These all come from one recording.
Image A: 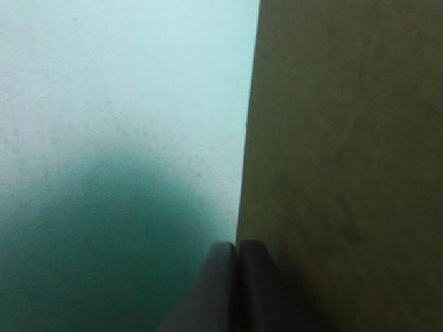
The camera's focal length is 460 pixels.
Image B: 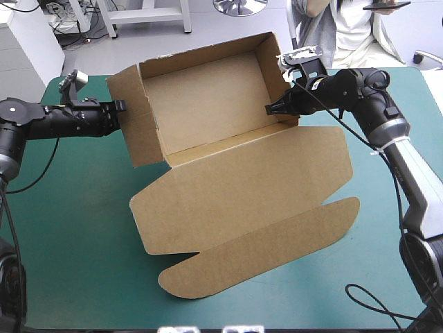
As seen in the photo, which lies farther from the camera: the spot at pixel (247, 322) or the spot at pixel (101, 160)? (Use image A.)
the spot at pixel (101, 160)

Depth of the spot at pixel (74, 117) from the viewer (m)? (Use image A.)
0.361 m

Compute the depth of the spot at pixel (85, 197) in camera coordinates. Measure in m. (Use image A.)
0.350 m

